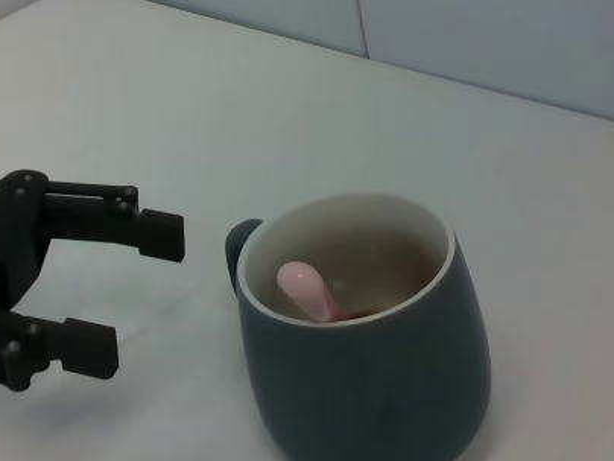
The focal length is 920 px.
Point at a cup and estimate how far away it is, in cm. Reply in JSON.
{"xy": [363, 359], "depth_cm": 30.3}
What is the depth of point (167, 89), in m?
0.671
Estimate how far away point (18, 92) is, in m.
0.724
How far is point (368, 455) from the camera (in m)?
0.330
